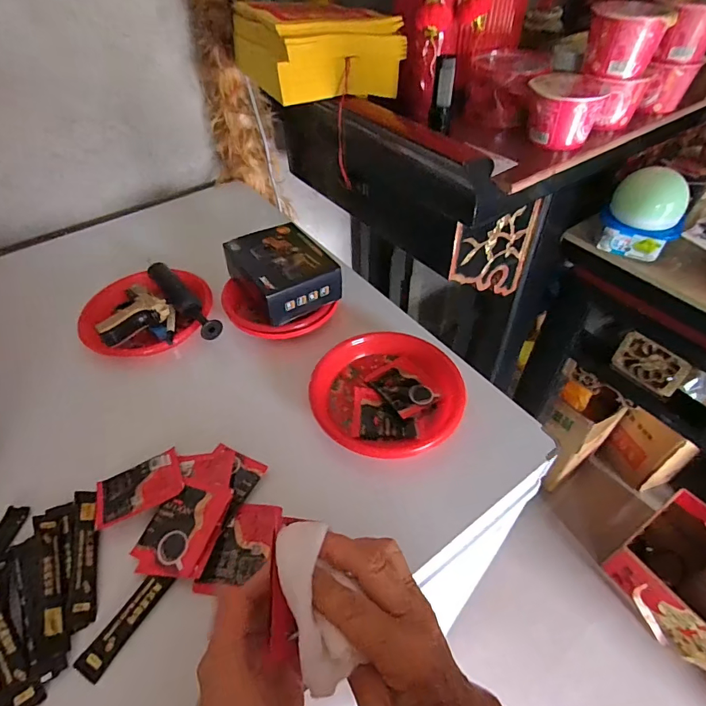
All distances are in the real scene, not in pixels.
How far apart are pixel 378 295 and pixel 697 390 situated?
1087 mm

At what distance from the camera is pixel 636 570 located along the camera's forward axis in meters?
1.104

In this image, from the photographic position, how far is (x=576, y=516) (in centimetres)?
129.3

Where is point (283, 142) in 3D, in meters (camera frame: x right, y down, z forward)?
(-0.142, -0.427, 0.905)

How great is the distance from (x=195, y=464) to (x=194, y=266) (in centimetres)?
39.7

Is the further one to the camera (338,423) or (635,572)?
(635,572)

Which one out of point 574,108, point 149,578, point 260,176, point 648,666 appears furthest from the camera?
point 648,666

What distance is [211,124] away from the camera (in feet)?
2.664

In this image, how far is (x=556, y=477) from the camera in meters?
1.341

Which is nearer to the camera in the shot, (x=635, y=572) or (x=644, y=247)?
(x=644, y=247)

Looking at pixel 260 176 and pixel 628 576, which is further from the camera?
pixel 628 576

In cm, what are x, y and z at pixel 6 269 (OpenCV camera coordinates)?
(-51.2, -12.3, 65.8)

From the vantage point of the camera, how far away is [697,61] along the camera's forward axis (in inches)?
24.19

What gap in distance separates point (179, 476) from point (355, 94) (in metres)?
0.539

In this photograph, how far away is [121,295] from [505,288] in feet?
1.989

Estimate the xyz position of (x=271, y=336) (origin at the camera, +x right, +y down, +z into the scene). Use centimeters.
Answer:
(-10.4, -2.2, 56.7)

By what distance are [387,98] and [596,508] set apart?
119.5 cm

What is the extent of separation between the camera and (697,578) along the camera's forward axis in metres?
1.069

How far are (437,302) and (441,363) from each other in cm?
109.3

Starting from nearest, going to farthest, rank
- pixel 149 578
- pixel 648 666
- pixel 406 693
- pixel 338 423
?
pixel 406 693, pixel 149 578, pixel 338 423, pixel 648 666

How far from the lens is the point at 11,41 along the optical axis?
629 millimetres

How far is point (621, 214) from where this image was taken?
0.688 meters

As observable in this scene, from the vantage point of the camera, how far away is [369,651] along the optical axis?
244 mm
